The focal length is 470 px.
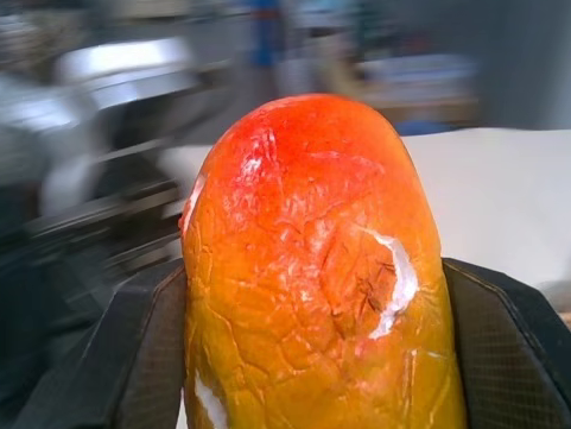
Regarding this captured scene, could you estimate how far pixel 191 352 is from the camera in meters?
0.08

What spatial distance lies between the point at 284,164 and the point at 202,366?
0.123 feet

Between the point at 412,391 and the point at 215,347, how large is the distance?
1.22 inches

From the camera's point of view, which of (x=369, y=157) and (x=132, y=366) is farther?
(x=369, y=157)

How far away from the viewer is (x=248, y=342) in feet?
0.23

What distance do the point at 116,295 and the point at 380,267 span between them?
4.3 centimetres

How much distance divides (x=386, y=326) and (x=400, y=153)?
38 mm

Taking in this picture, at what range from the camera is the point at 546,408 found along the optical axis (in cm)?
5.9

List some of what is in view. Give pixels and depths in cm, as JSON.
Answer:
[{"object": "mango", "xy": [319, 317], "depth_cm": 7.1}]

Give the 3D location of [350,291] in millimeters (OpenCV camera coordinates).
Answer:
(10, 12, 73)

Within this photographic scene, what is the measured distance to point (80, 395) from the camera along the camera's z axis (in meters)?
0.06

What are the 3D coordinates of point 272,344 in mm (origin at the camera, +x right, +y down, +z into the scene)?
(-2, 20, 70)

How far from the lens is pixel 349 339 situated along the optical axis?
70 millimetres

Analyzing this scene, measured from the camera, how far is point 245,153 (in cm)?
8.9

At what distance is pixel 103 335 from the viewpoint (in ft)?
0.21

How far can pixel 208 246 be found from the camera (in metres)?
0.08
